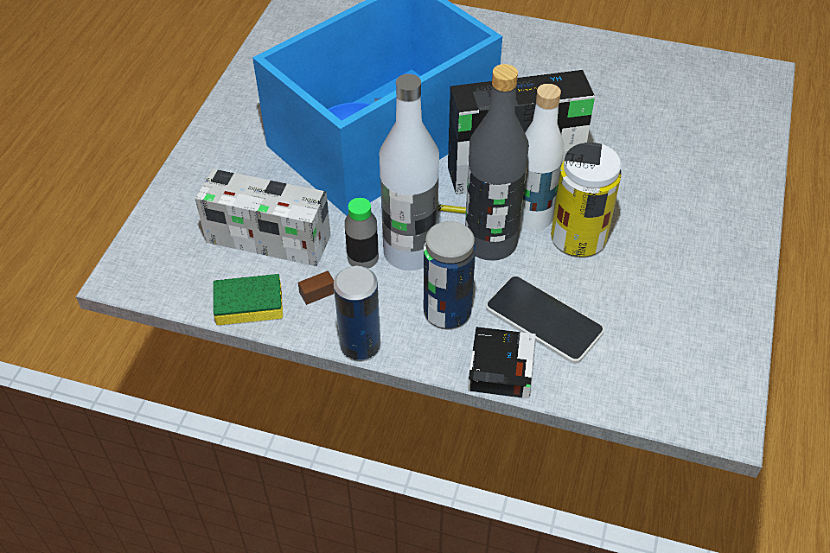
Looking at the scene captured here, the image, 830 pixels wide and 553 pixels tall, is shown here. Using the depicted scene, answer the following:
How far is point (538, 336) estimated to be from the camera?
1280 mm

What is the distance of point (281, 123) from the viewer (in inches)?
56.56

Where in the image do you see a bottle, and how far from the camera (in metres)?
(497,172), 1.241 metres

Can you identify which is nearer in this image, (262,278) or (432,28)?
(262,278)

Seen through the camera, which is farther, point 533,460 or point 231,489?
point 533,460

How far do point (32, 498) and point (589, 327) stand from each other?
27.67 inches

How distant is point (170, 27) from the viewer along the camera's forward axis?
2960mm

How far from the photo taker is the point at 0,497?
991 mm

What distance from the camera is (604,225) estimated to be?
133.4 cm

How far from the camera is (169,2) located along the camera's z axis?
304.1 centimetres

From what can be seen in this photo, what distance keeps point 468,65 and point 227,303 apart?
481mm

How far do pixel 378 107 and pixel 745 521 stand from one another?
1.17 meters

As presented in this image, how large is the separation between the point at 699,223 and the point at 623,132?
21.0 cm

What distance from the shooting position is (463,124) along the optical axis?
53.20 inches

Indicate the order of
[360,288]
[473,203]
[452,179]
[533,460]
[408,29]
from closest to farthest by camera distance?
[360,288]
[473,203]
[452,179]
[408,29]
[533,460]

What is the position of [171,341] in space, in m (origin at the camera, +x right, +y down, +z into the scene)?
(-0.550, 0.147, 2.218)

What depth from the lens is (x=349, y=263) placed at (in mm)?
1370

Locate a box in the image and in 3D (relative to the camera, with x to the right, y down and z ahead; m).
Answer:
(264,217), at (-0.202, -0.079, 1.317)

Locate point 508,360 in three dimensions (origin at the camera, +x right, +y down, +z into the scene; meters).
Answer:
(0.118, 0.106, 1.233)
